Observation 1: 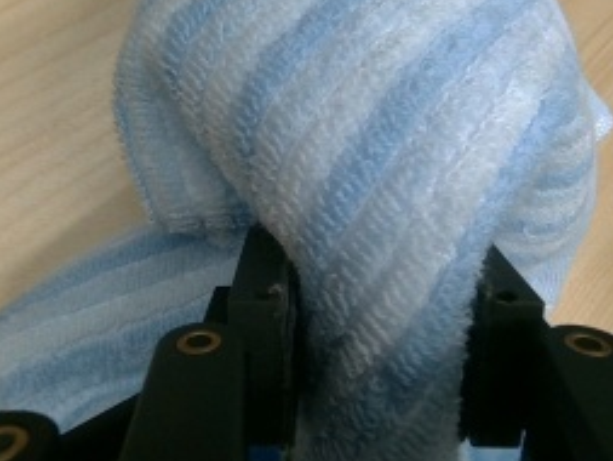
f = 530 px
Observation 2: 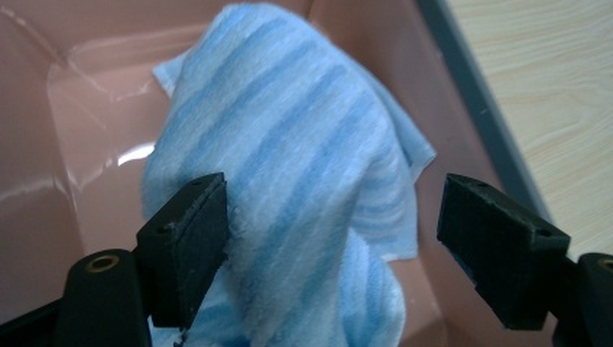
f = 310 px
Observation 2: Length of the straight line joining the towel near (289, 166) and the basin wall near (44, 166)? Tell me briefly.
Around 0.12 m.
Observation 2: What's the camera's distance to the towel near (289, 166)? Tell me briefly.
Close to 0.13 m.
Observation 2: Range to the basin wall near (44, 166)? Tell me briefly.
The camera is 0.15 m from the basin wall near (44, 166).
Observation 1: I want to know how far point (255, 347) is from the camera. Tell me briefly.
I'd estimate 0.07 m.
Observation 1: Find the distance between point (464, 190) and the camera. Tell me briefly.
0.07 m, roughly.
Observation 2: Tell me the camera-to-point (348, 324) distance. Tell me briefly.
Close to 0.14 m.
